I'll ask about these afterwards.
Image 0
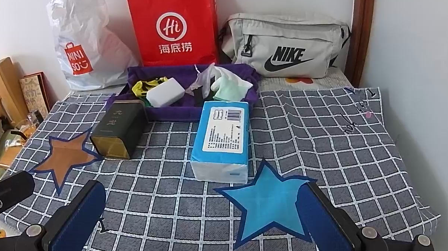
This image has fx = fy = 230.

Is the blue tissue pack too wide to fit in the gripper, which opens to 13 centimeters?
No.
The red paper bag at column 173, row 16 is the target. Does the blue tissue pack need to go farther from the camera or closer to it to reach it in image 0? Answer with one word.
Farther.
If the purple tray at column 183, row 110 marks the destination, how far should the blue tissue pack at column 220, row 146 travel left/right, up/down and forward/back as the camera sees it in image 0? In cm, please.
Left 6.9 centimeters, up 6.2 centimeters, forward 12.4 centimeters.
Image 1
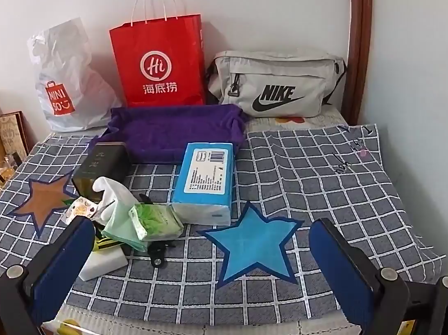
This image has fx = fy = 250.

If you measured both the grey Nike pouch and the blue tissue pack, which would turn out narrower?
The blue tissue pack.
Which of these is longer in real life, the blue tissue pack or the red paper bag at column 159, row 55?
The red paper bag.
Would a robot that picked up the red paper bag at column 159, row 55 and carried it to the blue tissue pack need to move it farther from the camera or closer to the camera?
Closer.
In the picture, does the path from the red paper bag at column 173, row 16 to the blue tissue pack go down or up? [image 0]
Down.
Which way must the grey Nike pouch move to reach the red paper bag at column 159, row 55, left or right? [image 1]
Left.
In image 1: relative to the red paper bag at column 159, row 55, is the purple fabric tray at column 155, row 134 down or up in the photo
Down.
